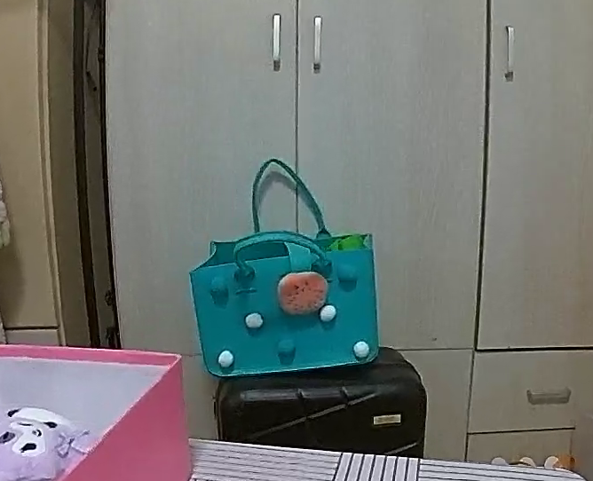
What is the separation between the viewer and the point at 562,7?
1172 millimetres

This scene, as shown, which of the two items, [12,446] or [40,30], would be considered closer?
[12,446]

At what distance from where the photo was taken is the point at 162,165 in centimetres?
121.1

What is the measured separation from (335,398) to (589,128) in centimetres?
72.6

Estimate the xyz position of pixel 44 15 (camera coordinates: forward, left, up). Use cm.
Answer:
(127.8, 52.5, 49.9)

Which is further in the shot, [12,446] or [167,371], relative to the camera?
[167,371]

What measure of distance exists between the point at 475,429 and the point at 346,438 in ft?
1.305

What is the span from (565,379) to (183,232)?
2.747 ft

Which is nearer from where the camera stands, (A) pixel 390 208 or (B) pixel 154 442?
(B) pixel 154 442

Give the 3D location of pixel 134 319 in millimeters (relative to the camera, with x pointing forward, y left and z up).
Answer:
(1253, 314, -144)

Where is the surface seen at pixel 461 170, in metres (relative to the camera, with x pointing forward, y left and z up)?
(1.226, -0.305, 0.139)

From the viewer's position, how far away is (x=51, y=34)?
1.311 m

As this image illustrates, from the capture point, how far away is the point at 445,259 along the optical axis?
125.4cm

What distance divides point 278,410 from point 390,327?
12.89 inches

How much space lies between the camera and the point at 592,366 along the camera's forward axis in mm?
1294

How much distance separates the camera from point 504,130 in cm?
121.3

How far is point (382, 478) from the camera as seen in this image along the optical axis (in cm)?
53.1

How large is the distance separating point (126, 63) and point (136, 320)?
0.492 m

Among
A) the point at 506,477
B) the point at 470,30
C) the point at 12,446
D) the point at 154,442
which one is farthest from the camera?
the point at 470,30

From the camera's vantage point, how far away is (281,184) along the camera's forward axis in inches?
48.21

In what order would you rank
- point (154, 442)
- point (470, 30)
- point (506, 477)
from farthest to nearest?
1. point (470, 30)
2. point (506, 477)
3. point (154, 442)

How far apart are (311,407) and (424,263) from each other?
377 millimetres

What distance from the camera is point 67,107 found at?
4.532 ft
